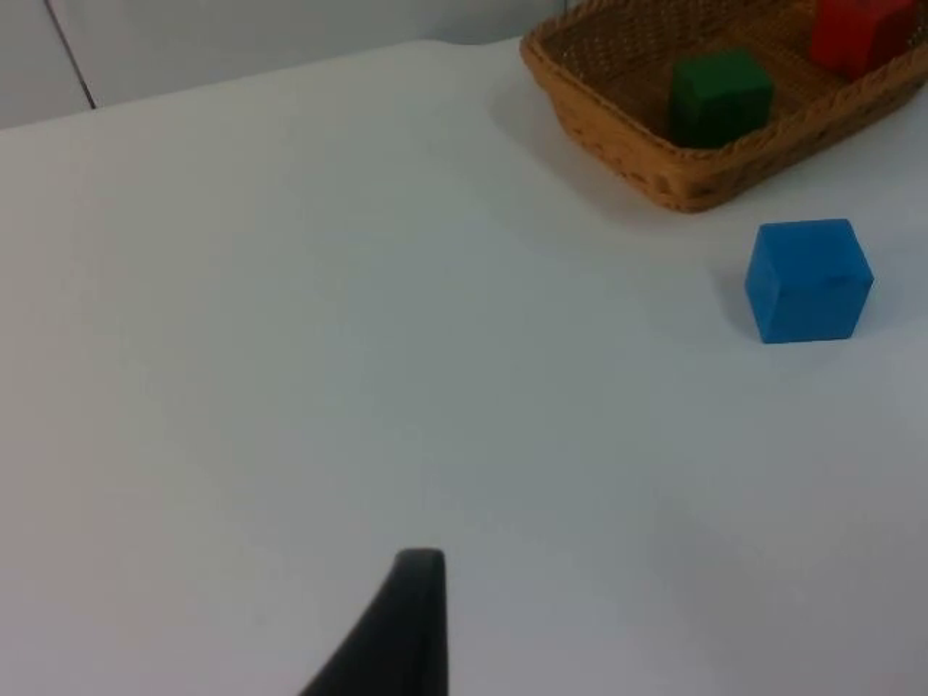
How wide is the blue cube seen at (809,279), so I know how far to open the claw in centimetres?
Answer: 7.1
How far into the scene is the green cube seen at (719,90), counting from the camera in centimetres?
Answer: 57.0
